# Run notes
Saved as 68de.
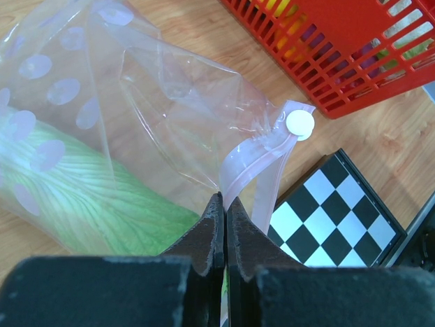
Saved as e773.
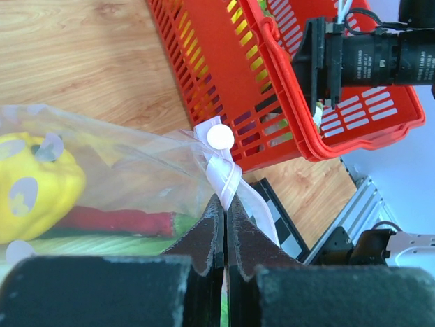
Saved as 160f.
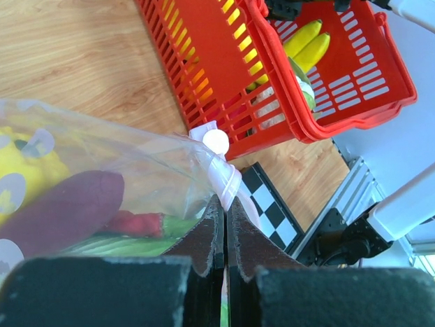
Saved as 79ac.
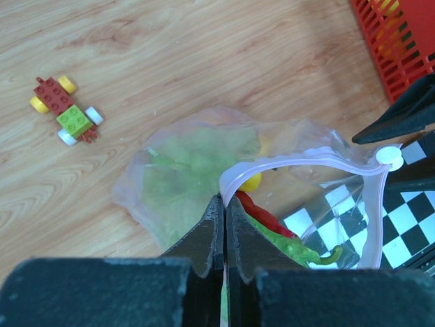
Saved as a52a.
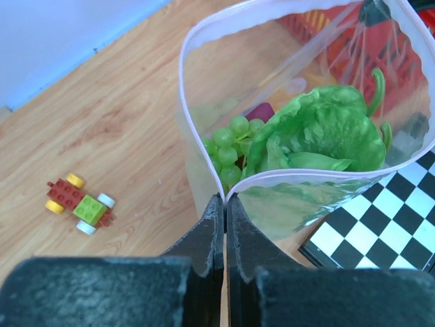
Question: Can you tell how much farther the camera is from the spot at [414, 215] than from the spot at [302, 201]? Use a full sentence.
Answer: The camera's distance to the spot at [414, 215] is greater than its distance to the spot at [302, 201] by 27.6 centimetres.

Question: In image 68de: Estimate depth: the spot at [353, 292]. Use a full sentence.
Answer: The camera is separated from the spot at [353, 292] by 3.2 centimetres.

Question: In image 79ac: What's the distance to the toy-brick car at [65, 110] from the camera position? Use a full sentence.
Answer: The camera sees the toy-brick car at [65, 110] at a depth of 44.0 centimetres.

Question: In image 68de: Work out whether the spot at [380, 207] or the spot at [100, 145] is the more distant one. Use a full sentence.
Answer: Between the spot at [100, 145] and the spot at [380, 207], the one that lies farther from the camera is the spot at [380, 207].

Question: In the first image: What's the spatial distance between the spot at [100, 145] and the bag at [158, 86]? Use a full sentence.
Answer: From the spot at [100, 145] to the bag at [158, 86] it is 9.8 centimetres.

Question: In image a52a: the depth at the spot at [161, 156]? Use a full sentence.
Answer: By my estimate, the spot at [161, 156] is 52.5 centimetres from the camera.

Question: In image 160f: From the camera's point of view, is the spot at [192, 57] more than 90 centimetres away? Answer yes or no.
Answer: No.

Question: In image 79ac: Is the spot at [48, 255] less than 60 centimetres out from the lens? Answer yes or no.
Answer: Yes.

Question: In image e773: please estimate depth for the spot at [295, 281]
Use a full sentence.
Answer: The range from the camera to the spot at [295, 281] is 3.3 centimetres.

